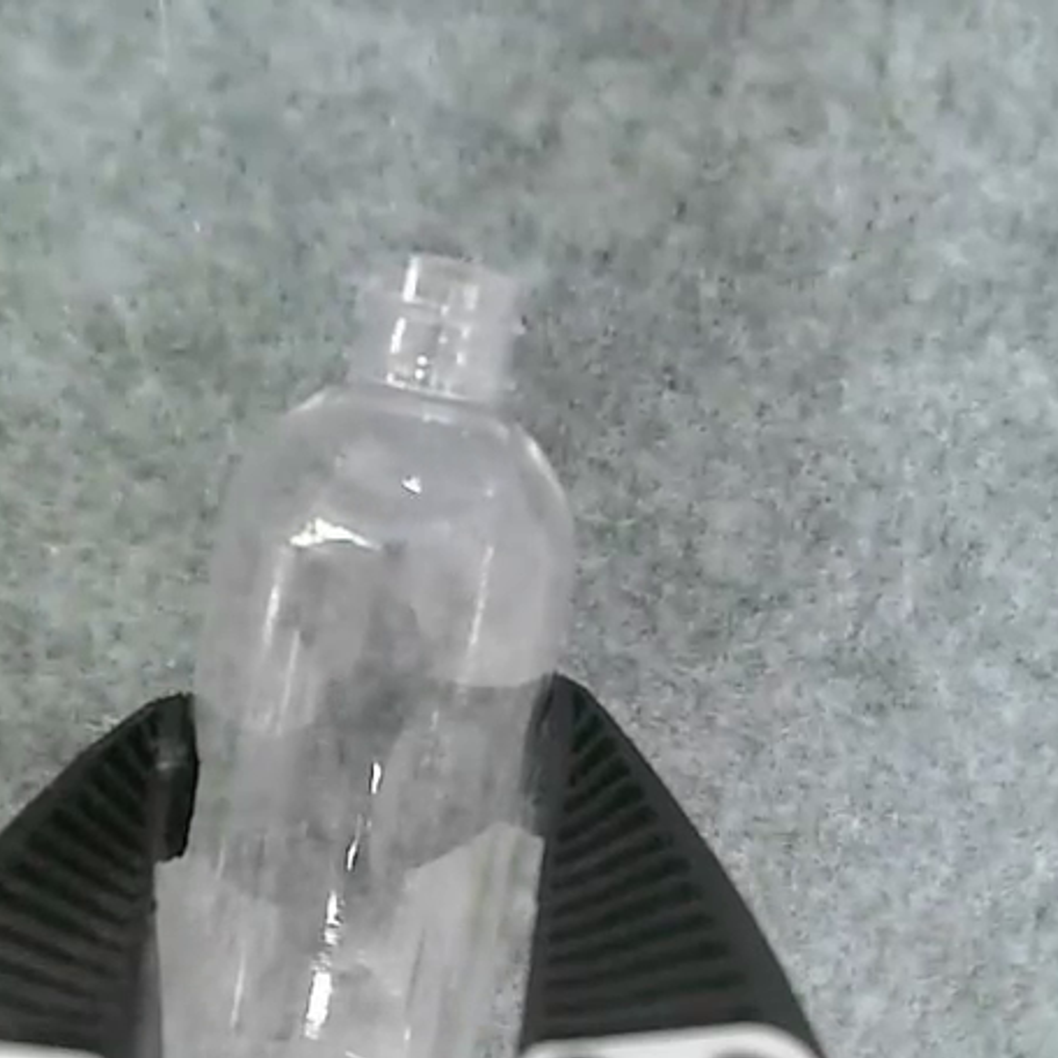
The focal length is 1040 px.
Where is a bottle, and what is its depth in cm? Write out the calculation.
Location: (344, 926)
Edges: (199, 672), (533, 710)
Size in the image = sqrt((533 - 199)^2 + (710 - 672)^2) = 336 px
Physical size ≈ 4.4 cm
Depth = focal length * physical size / size in the image = 1040 * 4.4 / 336 = 13.6 cm
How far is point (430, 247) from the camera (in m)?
0.14
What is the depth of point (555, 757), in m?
0.12
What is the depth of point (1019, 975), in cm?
19.0
